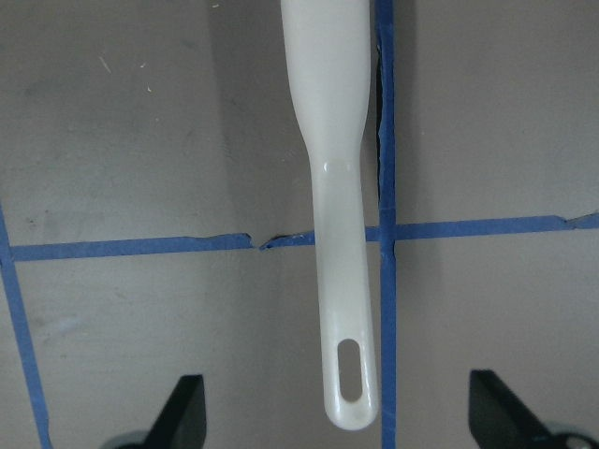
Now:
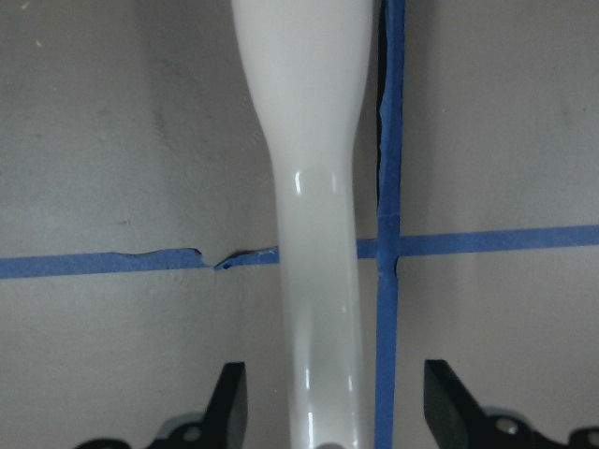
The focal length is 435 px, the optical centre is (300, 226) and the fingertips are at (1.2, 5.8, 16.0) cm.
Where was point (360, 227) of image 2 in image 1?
[366, 217]
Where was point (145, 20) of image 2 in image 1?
[221, 74]
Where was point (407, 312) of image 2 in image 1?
[403, 285]
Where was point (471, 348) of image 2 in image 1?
[452, 315]
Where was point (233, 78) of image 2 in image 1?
[278, 112]
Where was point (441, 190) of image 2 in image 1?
[424, 190]
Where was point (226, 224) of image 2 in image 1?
[269, 215]
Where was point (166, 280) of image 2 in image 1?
[223, 258]
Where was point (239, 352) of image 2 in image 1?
[276, 317]
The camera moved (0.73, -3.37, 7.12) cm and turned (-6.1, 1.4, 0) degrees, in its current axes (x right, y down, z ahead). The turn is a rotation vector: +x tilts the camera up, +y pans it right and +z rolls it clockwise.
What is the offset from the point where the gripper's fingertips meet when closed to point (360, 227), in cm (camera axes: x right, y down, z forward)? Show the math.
Match in image 1: (366, 217)
Lens distortion: small
Without the rotation = (366, 217) rotated by (6.1, -1.4, 0) degrees = (356, 170)
Shift in y = 170 − 227 = -57 px
Pixels from centre = 170 − 226 = -56 px
Depth = (focal length × move down − pixels from centre × move ahead) / shift = (435 × (-3.37) − (-56) × 7.12) / (-57) = (-1465.95 − (-398.72)) / (-57) = -1067.23 / (-57) = 18.7 cm
Right of the camera = (x − centre x) × depth / focal length = (360 − 300) × 18.7 / 435 = 2.6 cm
Down from the camera = (y − centre y) × depth / focal length = (227 − 226) × 18.7 / 435 = 0.0 cm
Offset = (right, down, depth) − fingertips = (2.6, 0.0, 18.7) − (1.2, 5.8, 16.0) = (1.4, -5.8, 2.7) cm
Is that point where the fingertips would close? no
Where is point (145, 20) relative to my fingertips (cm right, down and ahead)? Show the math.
Match in image 1: (221, 74)
Lens distortion: small
Without the rotation = (221, 74) rotated by (6.1, -1.4, 0) degrees = (206, 19)
Shift in x = 206 − 145 = 61 px
Pixels from centre = 206 − 300 = -94 px
Depth = (focal length × move right − pixels from centre × move ahead) / shift = (435 × 0.73 − (-94) × 7.12) / 61 = (317.55 − (-669.28)) / 61 = 986.83 / 61 = 16.2 cm
Right of the camera = (x − centre x) × depth / focal length = (145 − 300) × 16.2 / 435 = -5.8 cm
Down from the camera = (y − centre y) × depth / focal length = (20 − 226) × 16.2 / 435 = -7.7 cm
Offset = (right, down, depth) − fingertips = (-5.8, -7.7, 16.2) − (1.2, 5.8, 16.0) = (-7.0, -13.5, 0.2) cm
Is that point where the fingertips would close? no
